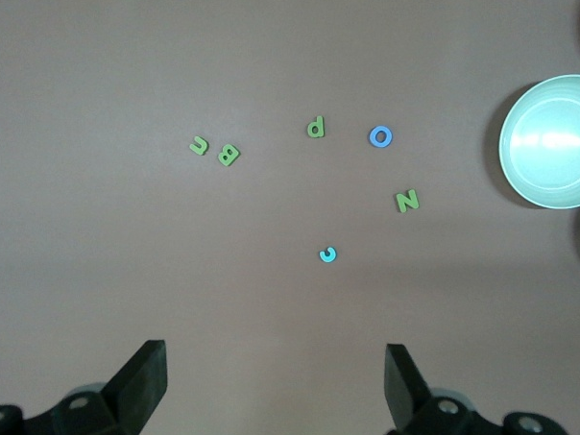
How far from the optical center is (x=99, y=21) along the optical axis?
587mm

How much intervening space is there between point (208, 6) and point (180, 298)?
0.469 metres

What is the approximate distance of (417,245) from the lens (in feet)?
1.964

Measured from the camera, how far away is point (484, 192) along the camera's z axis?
583mm

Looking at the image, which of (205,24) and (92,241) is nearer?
(205,24)

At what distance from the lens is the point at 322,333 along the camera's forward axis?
0.624 meters

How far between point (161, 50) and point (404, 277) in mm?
531

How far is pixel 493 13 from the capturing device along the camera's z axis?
553mm

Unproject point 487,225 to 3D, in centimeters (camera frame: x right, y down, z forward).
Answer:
(31.8, 1.2, 58.9)

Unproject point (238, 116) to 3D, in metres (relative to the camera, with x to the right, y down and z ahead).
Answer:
(-0.081, -0.159, 0.592)

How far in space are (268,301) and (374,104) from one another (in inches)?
14.23

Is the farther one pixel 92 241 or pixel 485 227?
pixel 92 241

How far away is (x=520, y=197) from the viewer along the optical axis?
58.1 centimetres

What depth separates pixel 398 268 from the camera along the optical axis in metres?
0.605

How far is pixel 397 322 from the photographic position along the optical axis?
2.017 feet

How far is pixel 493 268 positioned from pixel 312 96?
0.403m

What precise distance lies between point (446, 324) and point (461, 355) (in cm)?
6.3

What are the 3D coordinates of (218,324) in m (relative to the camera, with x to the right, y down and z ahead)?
(-0.121, 0.181, 0.632)

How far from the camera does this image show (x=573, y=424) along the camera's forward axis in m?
0.618

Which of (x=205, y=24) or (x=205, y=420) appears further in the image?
(x=205, y=420)

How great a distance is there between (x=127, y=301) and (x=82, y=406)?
583 mm
